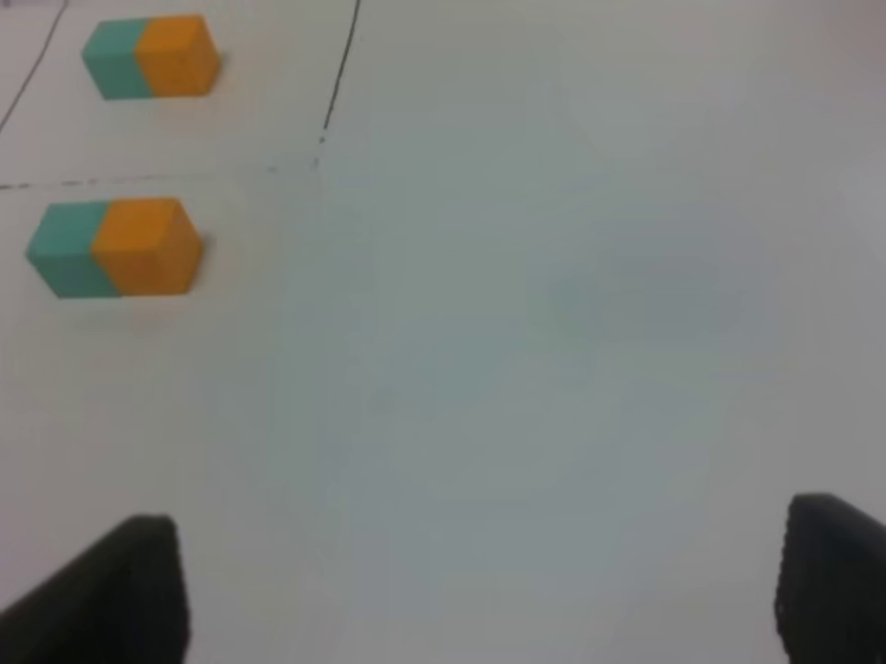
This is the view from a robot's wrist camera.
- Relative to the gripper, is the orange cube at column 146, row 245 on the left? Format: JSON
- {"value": true}
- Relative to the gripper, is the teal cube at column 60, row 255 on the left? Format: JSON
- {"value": true}
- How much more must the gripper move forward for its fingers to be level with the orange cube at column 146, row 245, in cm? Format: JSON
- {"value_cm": 33.6}
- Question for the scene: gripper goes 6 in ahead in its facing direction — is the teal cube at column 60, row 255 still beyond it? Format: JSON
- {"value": true}
